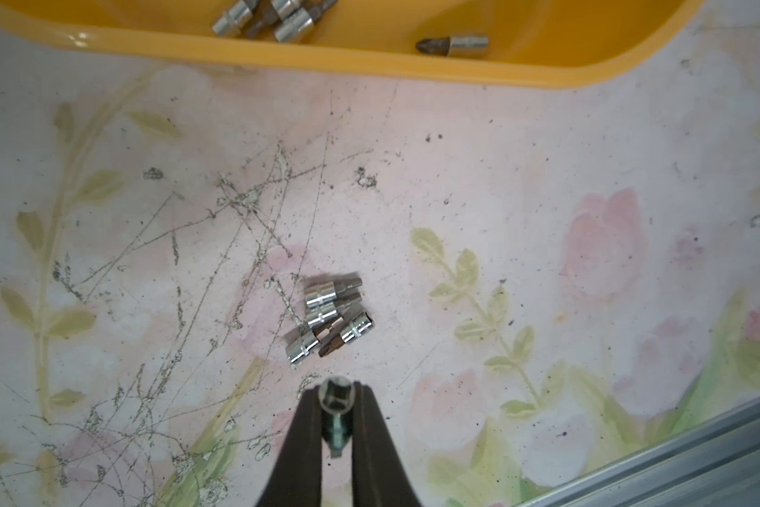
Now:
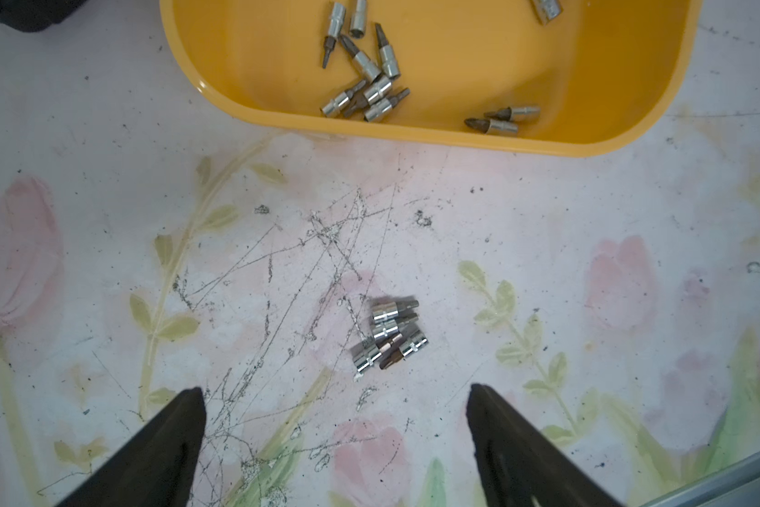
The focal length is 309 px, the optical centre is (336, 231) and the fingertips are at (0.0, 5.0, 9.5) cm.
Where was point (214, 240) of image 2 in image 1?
[96, 216]
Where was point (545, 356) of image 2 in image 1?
[510, 331]
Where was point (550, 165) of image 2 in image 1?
[530, 102]
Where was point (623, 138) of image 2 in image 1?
[624, 60]
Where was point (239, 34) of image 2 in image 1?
out of view
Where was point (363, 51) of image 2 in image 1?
out of view
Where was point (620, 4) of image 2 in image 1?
out of view
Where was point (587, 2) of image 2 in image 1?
out of view
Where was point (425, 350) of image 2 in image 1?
[373, 332]
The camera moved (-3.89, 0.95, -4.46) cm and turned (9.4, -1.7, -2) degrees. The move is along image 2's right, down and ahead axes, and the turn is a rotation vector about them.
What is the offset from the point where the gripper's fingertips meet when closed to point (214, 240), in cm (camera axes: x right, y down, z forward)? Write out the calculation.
Match in image 1: (96, 216)
Lens distortion: small
Corrected for the turn = (96, 216) rotated by (-9.4, 1.7, 2) degrees = (109, 259)
Shift in x = 109 - 214 = -105 px
Pixels from centre = 109 - 336 = -227 px
Depth = (focal length * move right - pixels from centre * move ahead) / shift = (309 * (-3.89) - (-227) * (-4.46)) / (-105) = (-1202.01 - 1012.42) / (-105) = -2214.43 / (-105) = 21.1 cm
Right of the camera = (x - centre x) * depth / focal length = (214 - 336) * 21.1 / 309 = -8.3 cm
Down from the camera = (y - centre y) * depth / focal length = (240 - 231) * 21.1 / 309 = 0.6 cm
Offset = (right, down, depth) - fingertips = (-8.3, 0.6, 21.1) - (0.0, 5.0, 9.5) = (-8.3, -4.4, 11.6) cm
If I closed now, would that point be between the fingertips? no
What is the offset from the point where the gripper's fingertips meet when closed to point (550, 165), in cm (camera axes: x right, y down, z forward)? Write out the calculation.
Match in image 1: (530, 102)
Lens distortion: small
Corrected for the turn = (530, 102) rotated by (-9.4, 1.7, 2) degrees = (536, 163)
Shift in x = 536 - 550 = -14 px
Pixels from centre = 536 - 336 = 200 px
Depth = (focal length * move right - pixels from centre * move ahead) / shift = (309 * (-3.89) - 200 * (-4.46)) / (-14) = (-1202.01 - (-892)) / (-14) = -310.01 / (-14) = 22.1 cm
Right of the camera ~ 15.4 cm
Down from the camera ~ -4.4 cm
Offset = (right, down, depth) - fingertips = (15.4, -4.4, 22.1) - (0.0, 5.0, 9.5) = (15.4, -9.4, 12.6) cm
If I closed now, would that point be between the fingertips? no
